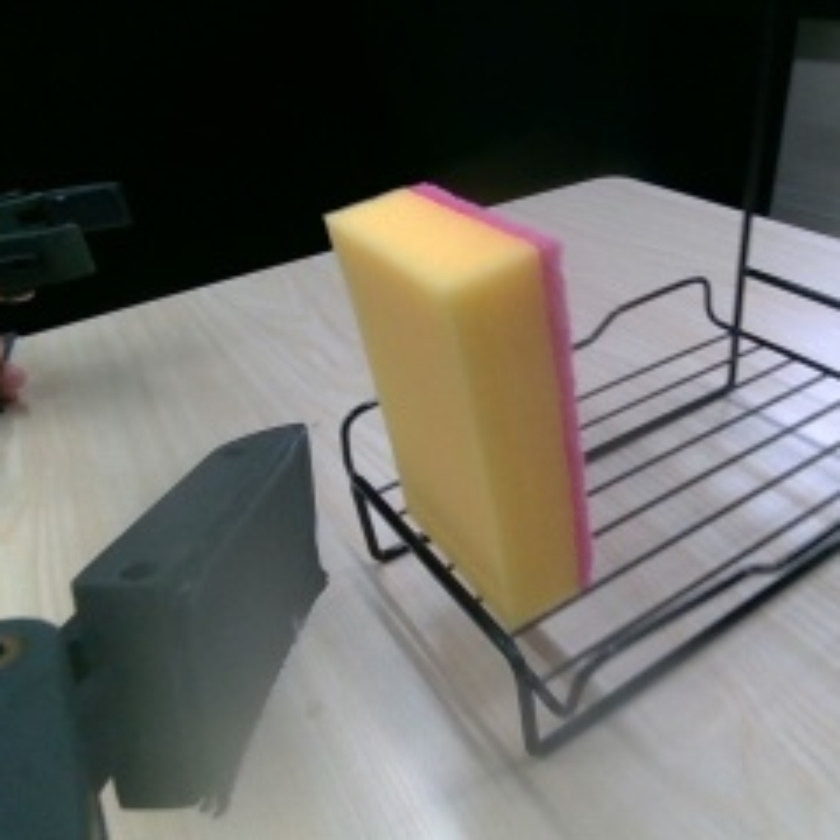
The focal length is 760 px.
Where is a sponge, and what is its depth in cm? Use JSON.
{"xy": [453, 271], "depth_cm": 16.0}
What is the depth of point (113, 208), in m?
0.411
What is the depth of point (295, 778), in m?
0.220
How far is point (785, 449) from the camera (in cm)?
33.1
